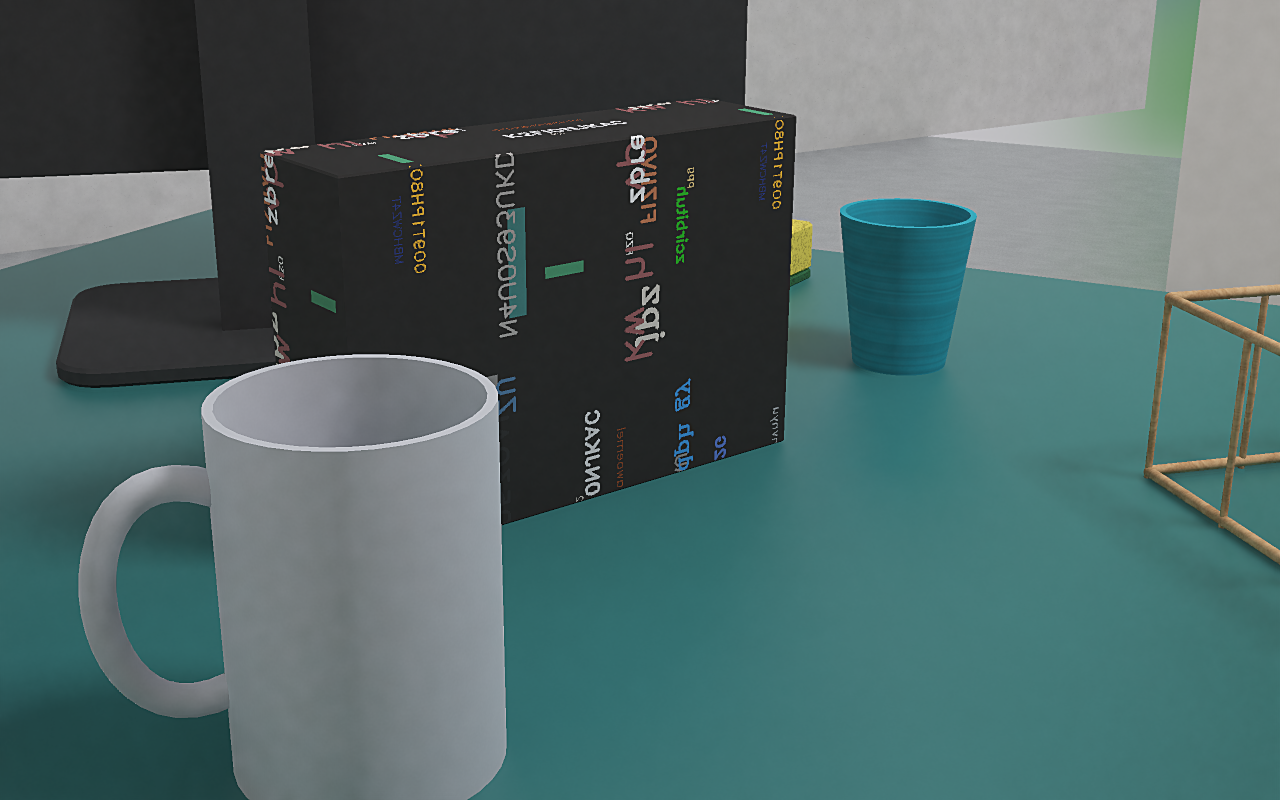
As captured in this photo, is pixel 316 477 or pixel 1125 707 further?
pixel 1125 707

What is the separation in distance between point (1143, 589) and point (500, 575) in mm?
261

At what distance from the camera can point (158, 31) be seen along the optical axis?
2.694ft

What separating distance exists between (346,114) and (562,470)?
1.002 feet

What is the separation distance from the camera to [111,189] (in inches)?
149.44

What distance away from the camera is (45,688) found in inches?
20.23

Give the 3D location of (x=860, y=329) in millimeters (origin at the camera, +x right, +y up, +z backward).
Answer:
(114, 36, -823)

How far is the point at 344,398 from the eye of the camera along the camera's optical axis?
48.1 centimetres

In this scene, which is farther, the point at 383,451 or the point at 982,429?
the point at 982,429

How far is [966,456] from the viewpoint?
2.340ft

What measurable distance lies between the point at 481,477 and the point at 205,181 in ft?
12.067

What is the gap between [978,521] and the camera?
645mm

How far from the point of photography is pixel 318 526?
0.411 m

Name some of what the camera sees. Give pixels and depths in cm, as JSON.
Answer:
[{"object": "box", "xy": [558, 279], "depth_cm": 62.2}, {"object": "monitor", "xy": [298, 93], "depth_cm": 82.3}]

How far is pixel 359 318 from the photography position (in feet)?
1.871

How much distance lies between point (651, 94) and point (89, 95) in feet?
0.988

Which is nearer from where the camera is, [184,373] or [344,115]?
[184,373]

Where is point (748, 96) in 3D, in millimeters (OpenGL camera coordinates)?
(327, 914, -4790)
